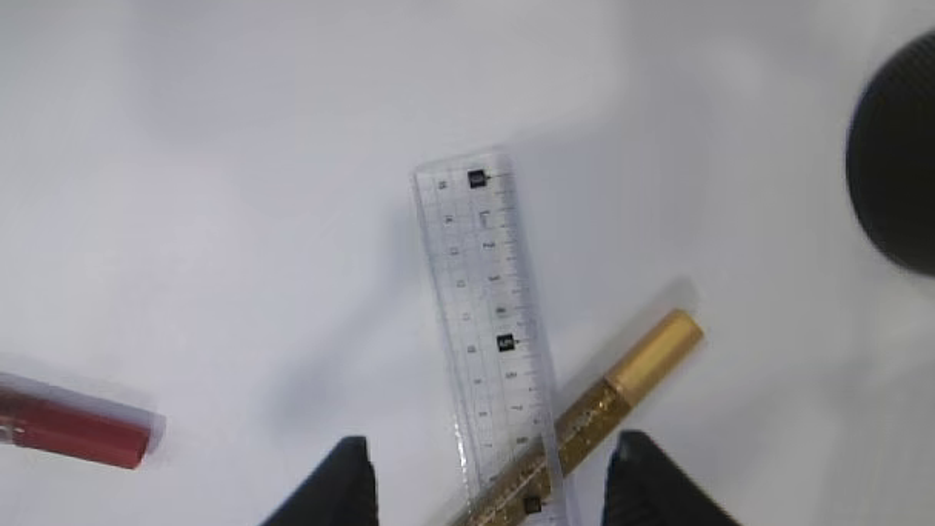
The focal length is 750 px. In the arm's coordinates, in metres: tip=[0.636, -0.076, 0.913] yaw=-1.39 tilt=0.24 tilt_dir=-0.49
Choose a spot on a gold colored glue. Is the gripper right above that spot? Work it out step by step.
Gold colored glue: at (646, 357)
Going straight down, the gripper lands at: (425, 291)
Offset right in the image ≈ 0.067 m
Offset up in the image ≈ -0.020 m
Image right, in the arm's axes = (cos(yaw), sin(yaw)) = (cos(-1.39), sin(-1.39)) = (0.180, -0.984)
Image up, in the arm's axes = (-sin(yaw), cos(yaw)) = (0.984, 0.180)
Move = offset right · image right + offset up · image up = 0.067 · (0.180, -0.984) + (-0.020) · (0.984, 0.180) = (-0.008, -0.070) m
New position = tip + move = (0.636, -0.076) + (-0.008, -0.070) = (0.628, -0.146) m
Length of the move = √((-0.008)² + (-0.070)²) = 0.070 m
Lined up (within 0.02 m)? 0.070 ≥ 0.02, so no
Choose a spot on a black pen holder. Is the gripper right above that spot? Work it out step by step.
Black pen holder: at (921, 156)
Going straight down, the gripper lands at: (425, 291)
Offset right in the image ≈ 0.136 m
Offset up in the image ≈ 0.041 m
Image right, in the arm's axes = (cos(yaw), sin(yaw)) = (cos(-1.39), sin(-1.39)) = (0.180, -0.984)
Image up, in the arm's axes = (-sin(yaw), cos(yaw)) = (0.984, 0.180)
Move = offset right · image right + offset up · image up = 0.136 · (0.180, -0.984) + 0.041 · (0.984, 0.180) = (0.065, -0.126) m
New position = tip + move = (0.636, -0.076) + (0.065, -0.126) = (0.701, -0.202) m
Length of the move = √(0.065² + (-0.126)²) = 0.142 m
Lined up (within 0.02 m)? 0.142 ≥ 0.02, so no
